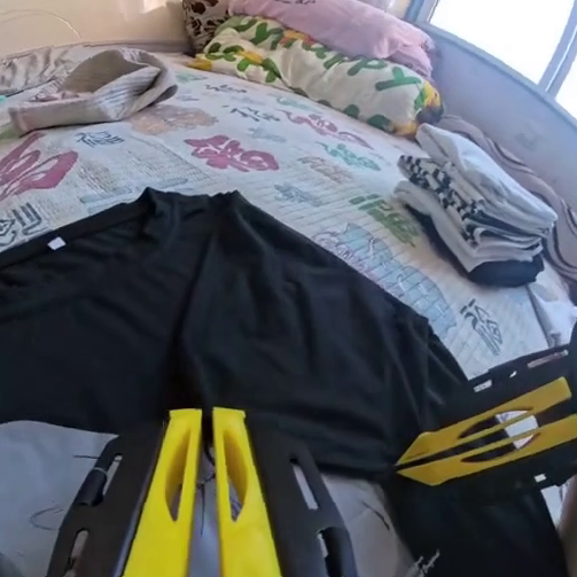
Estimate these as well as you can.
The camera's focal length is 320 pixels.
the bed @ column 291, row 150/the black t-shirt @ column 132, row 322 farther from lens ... the bed
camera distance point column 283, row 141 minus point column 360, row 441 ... 38 centimetres
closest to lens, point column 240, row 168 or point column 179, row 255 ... point column 179, row 255
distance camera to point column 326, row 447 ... 19 centimetres
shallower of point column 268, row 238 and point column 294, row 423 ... point column 294, row 423
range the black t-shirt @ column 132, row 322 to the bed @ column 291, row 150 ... 45 centimetres
